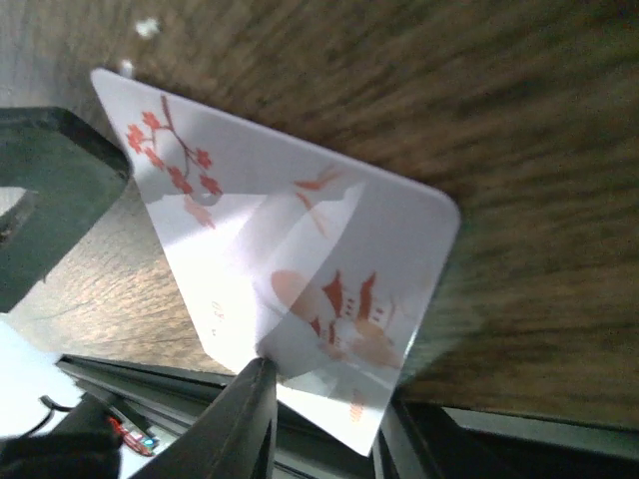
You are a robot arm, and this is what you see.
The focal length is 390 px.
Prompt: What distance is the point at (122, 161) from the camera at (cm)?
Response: Maybe 6.4 cm.

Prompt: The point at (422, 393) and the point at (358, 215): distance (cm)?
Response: Close to 3.7 cm.

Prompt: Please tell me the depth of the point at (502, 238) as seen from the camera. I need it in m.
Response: Roughly 0.037 m.

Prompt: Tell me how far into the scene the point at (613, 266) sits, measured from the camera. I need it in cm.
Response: Somewhere near 3.3 cm.

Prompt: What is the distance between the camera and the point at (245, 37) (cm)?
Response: That's 3.8 cm.

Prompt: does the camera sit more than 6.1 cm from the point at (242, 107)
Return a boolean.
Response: False

